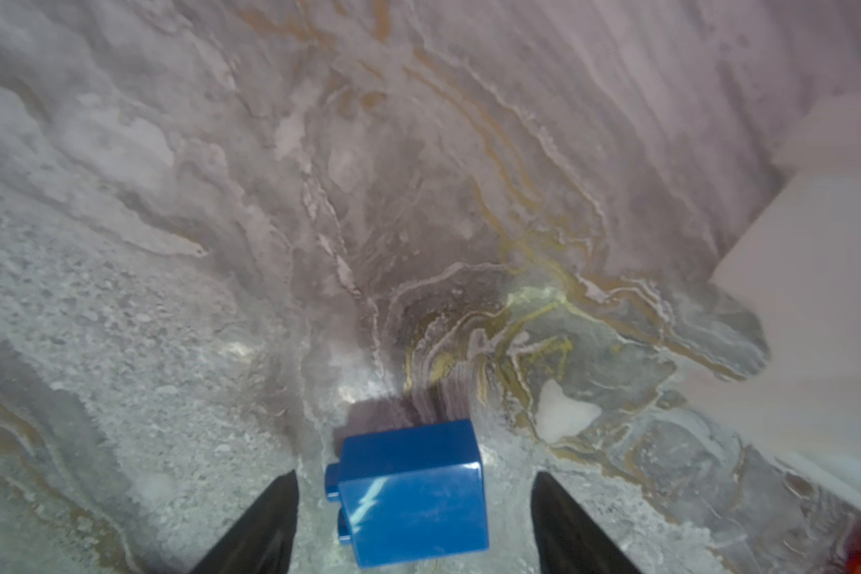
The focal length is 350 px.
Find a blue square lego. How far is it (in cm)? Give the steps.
Location: (406, 478)
Endpoints: (342, 504), (483, 484)
Size in pixels = sqrt((483 - 342)^2 + (504 - 484)^2) = 142 px
True size: about 3.8 cm
Distance = focal length * true size / size in pixels = 350 * 3.8 / 142 = 9.4 cm
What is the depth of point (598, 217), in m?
0.085
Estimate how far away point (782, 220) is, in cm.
8.6
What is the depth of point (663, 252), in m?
0.089
